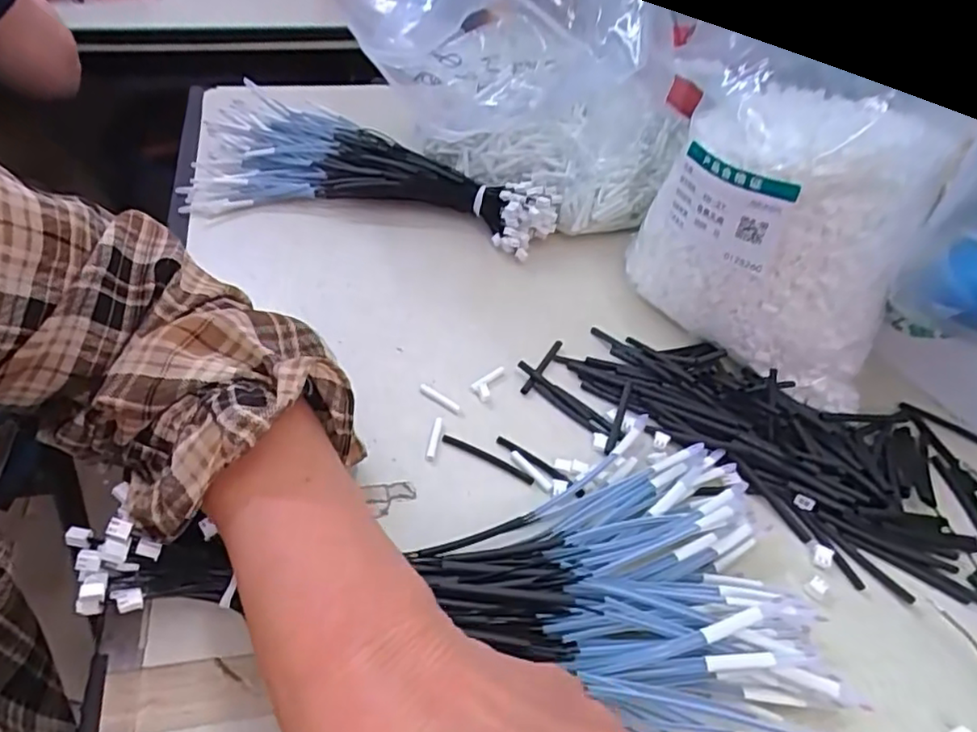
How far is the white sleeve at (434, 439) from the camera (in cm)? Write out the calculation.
Edges: (441, 417), (428, 461)
Real size ≈ 2.4 cm
Size in pixels = sqrt((441 - 428)^2 + (461 - 417)^2) = 46 px
Focal length ≈ 630 px
Distance from the camera = focal length * real size / size in pixels = 630 * 2.4 / 46 = 32.9 cm
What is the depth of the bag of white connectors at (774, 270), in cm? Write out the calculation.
Edges: (916, 115), (797, 400)
Real size ≈ 16.6 cm
Size in pixels = sqrt((916 - 797)^2 + (400 - 115)^2) = 309 px
Distance from the camera = focal length * real size / size in pixels = 630 * 16.6 / 309 = 33.8 cm
